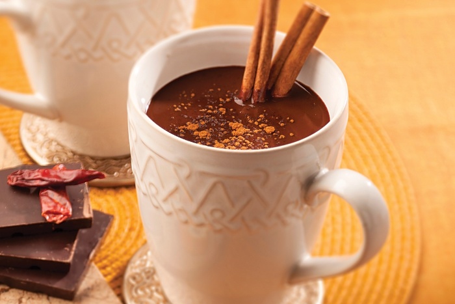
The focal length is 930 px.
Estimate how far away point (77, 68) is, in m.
0.433
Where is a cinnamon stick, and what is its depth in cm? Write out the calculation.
Pixel: (299, 53)
Endpoints: (275, 96), (322, 10)
Apparent size = sqrt((322 - 275)^2 + (96 - 10)^2) = 98 px
True size ≈ 4.0 cm
Depth = focal length * true size / apparent size = 930 * 4.0 / 98 = 38.0 cm
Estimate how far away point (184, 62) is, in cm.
38.7
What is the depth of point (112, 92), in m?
0.443
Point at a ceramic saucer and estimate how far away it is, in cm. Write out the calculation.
Pixel: (64, 153)
Endpoints: (19, 131), (132, 182)
Apparent size = sqrt((132 - 19)^2 + (182 - 131)^2) = 124 px
True size ≈ 6.3 cm
Depth = focal length * true size / apparent size = 930 * 6.3 / 124 = 47.2 cm
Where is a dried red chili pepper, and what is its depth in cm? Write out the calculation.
Pixel: (52, 177)
Endpoints: (8, 178), (105, 176)
Apparent size = sqrt((105 - 8)^2 + (178 - 176)^2) = 97 px
True size ≈ 4.2 cm
Depth = focal length * true size / apparent size = 930 * 4.2 / 97 = 40.3 cm
